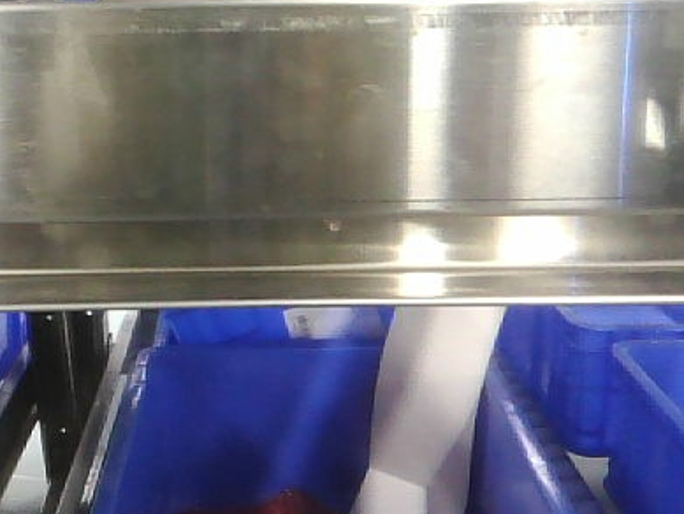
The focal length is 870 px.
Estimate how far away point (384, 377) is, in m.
0.87
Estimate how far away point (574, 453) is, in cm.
100.1
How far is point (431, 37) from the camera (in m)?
0.26
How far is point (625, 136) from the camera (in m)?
0.27
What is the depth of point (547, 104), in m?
0.27
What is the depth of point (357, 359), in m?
0.88
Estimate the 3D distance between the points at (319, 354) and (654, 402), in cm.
32.0
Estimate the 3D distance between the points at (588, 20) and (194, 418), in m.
0.72
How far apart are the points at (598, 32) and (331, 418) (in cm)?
68.8
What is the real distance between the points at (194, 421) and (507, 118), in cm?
69.6
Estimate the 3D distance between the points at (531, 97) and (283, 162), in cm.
7.9
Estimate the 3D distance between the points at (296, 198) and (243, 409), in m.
0.66
